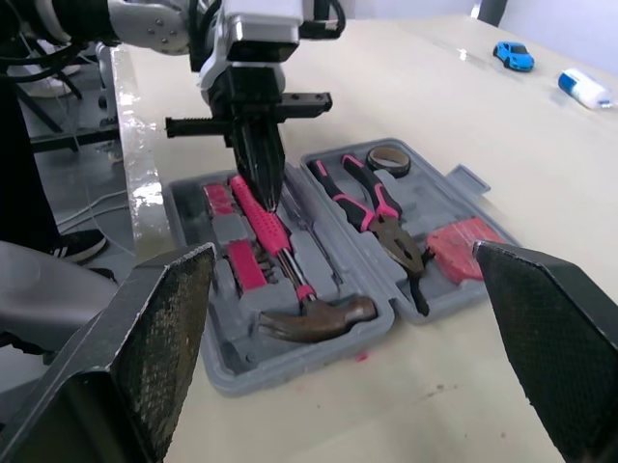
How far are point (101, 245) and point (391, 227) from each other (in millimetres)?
1097

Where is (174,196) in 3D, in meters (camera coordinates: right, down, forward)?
(-0.118, -0.030, 0.331)

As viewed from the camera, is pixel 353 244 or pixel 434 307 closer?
pixel 434 307

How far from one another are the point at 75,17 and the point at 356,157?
10.19 inches

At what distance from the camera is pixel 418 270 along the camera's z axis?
10.61 inches

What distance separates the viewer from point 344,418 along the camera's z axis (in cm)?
20.8

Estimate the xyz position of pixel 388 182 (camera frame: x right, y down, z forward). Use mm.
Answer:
(73, -44, 349)

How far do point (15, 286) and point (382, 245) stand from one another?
13.88 inches

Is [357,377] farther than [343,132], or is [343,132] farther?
[343,132]

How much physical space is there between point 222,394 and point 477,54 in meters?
0.704

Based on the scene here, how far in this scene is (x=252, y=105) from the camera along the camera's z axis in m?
0.260

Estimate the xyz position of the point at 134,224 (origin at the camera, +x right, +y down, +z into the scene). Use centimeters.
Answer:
(-14.7, -0.6, 31.9)

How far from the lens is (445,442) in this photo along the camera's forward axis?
0.202m

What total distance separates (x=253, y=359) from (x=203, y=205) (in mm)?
153

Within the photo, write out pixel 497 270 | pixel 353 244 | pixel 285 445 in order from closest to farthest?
pixel 497 270 → pixel 285 445 → pixel 353 244

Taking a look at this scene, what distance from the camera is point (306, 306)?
0.244m

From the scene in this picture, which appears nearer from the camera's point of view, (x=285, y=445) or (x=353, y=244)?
(x=285, y=445)

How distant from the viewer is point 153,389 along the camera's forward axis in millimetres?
64

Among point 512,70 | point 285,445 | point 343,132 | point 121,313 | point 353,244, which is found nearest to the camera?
point 121,313

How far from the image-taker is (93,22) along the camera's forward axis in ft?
0.970

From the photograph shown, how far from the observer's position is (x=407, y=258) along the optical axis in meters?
0.278

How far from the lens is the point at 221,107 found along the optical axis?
0.277 metres

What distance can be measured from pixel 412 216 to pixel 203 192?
0.182 meters
